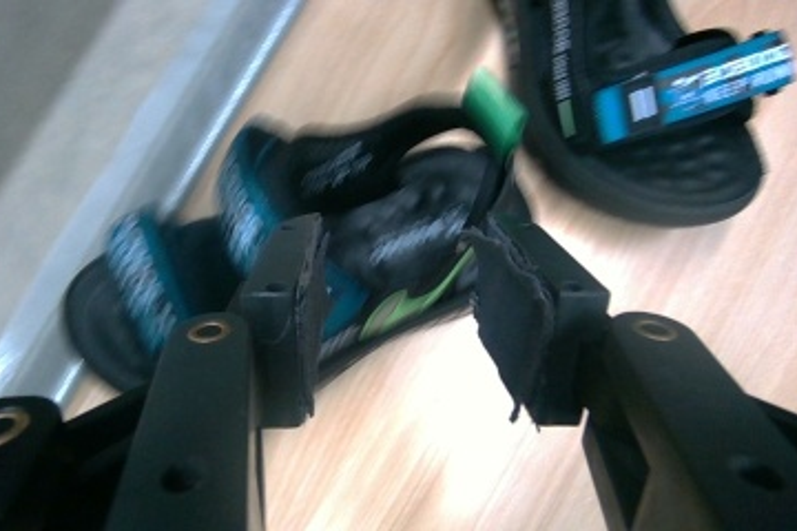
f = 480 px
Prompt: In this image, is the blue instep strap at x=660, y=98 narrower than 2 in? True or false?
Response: true

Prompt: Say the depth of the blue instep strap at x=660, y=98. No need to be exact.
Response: about 7 in

